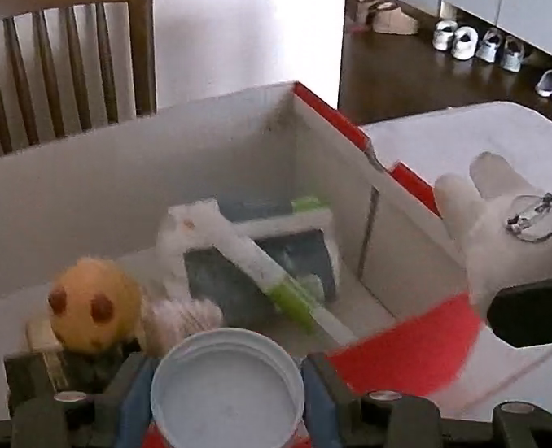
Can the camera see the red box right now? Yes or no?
Yes
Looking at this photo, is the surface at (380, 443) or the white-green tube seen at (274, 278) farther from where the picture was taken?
Ranking the surface at (380, 443) and the white-green tube seen at (274, 278) by depth, the farther comes out as the white-green tube seen at (274, 278).
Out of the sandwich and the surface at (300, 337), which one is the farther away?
I can't answer that: there isn't a sandwich in the photo.
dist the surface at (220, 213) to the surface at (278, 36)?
In the real scene, the surface at (220, 213) and the surface at (278, 36) are separated by 101.7 cm, point to point.
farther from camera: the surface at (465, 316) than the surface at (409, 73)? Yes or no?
No
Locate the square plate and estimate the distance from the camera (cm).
I can't find the square plate in this picture.
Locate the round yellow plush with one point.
(94, 306)
